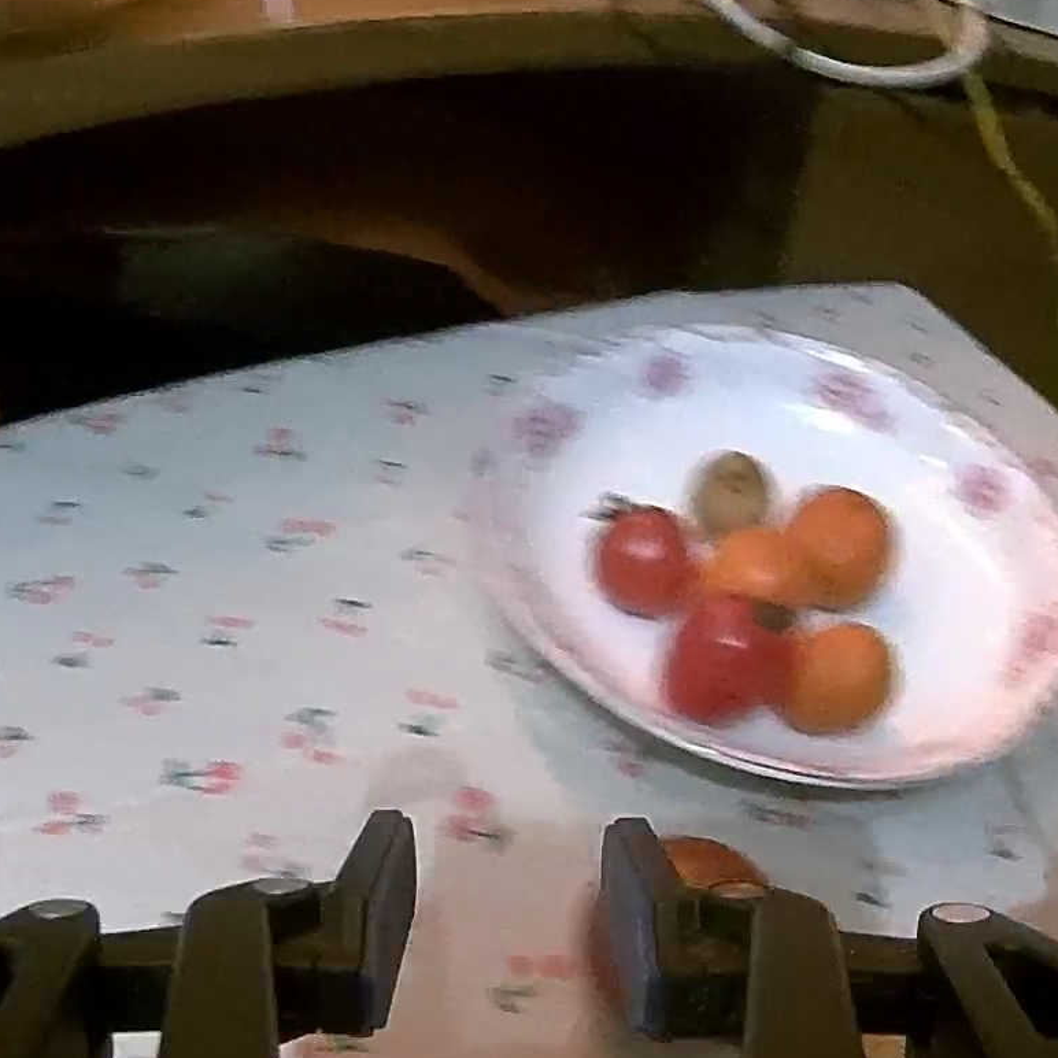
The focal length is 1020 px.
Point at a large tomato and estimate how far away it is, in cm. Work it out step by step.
Location: (724, 662)
Endpoints: (670, 647), (788, 677)
Apparent size = sqrt((788 - 670)^2 + (677 - 647)^2) = 122 px
True size: about 3.0 cm
Depth = focal length * true size / apparent size = 1020 * 3.0 / 122 = 25.1 cm
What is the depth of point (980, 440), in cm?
31.3
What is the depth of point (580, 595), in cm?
28.2
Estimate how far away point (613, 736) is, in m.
0.27
